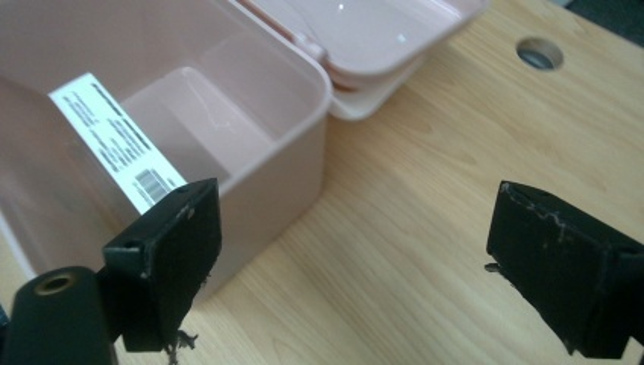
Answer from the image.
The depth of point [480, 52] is 358 mm.
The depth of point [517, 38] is 367 mm.
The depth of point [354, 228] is 269 mm.
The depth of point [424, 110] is 322 mm.
